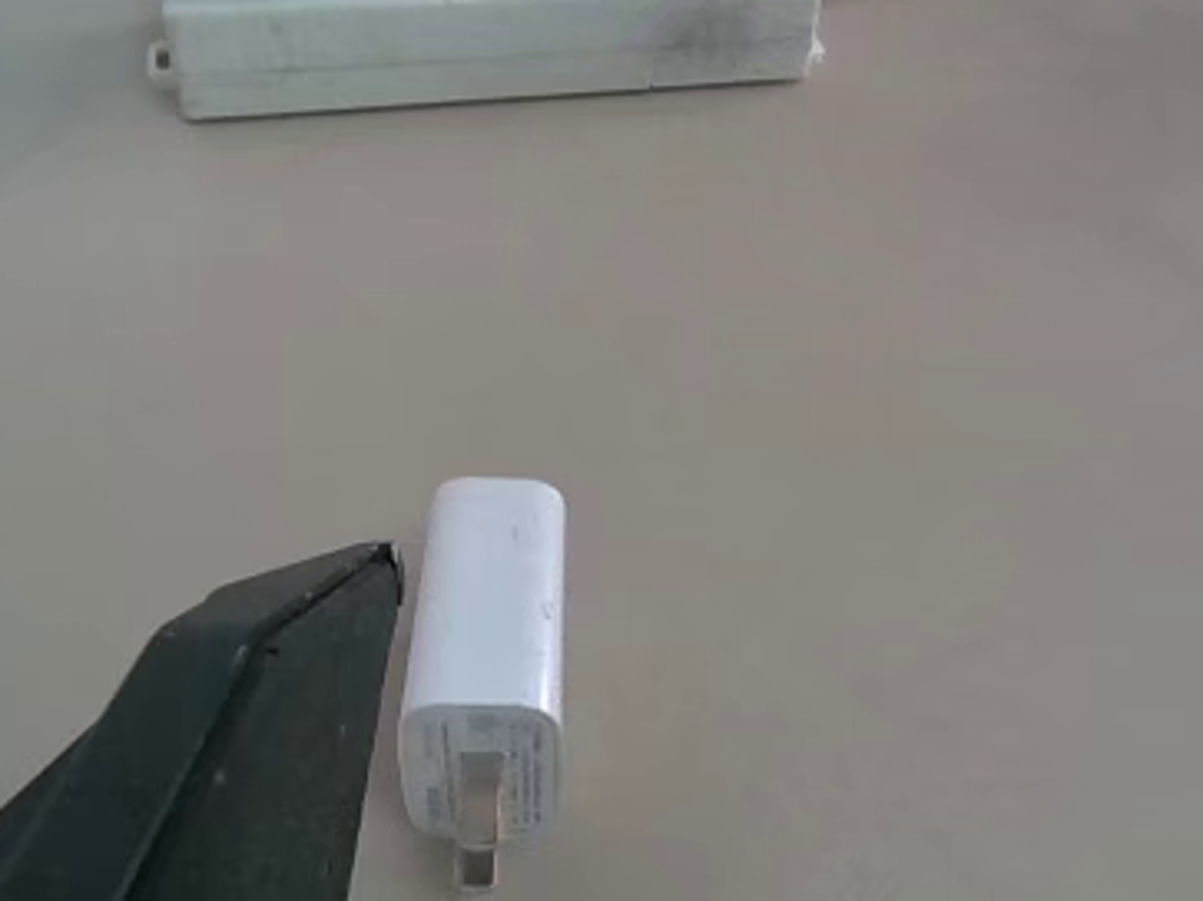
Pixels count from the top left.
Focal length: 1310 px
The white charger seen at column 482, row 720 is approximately 23 mm in width.
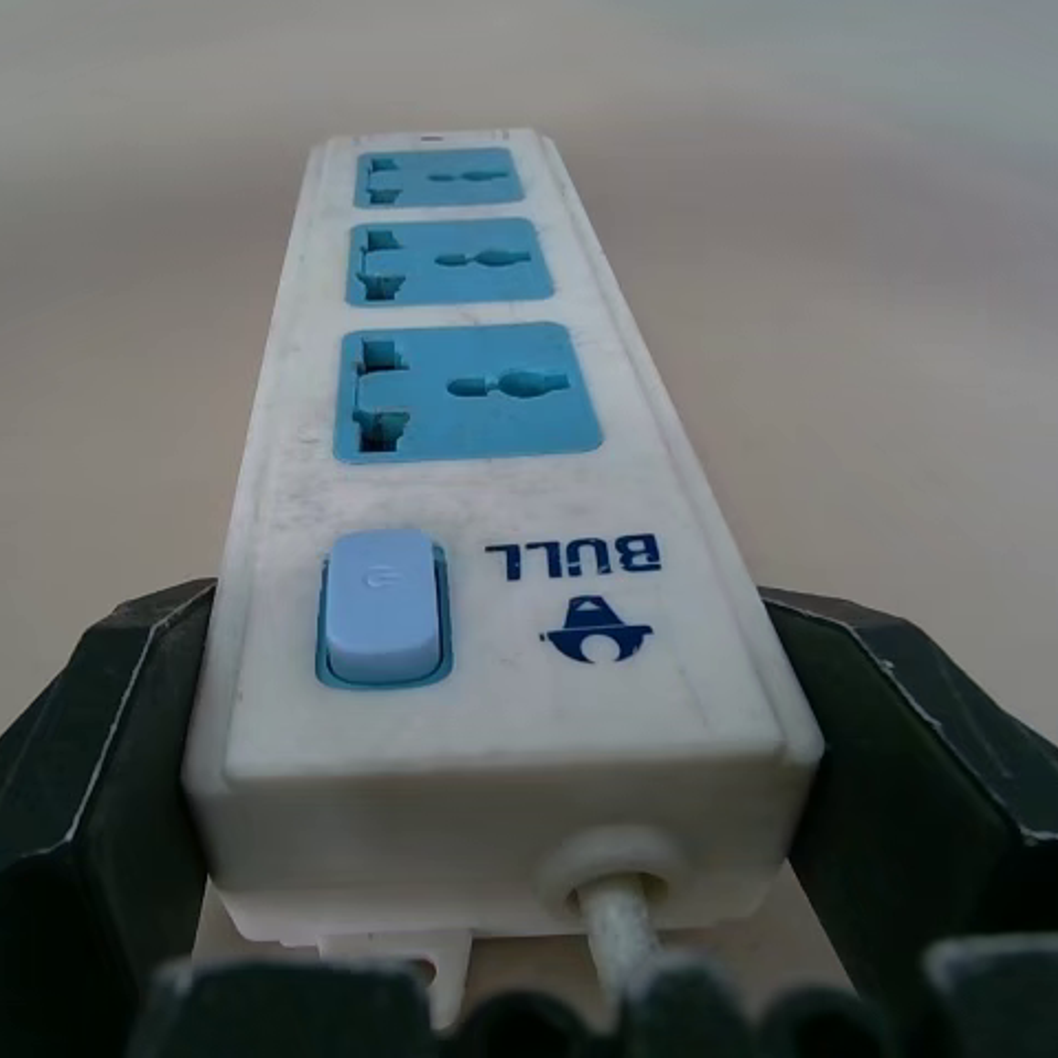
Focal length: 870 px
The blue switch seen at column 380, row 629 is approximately 11 mm in width.
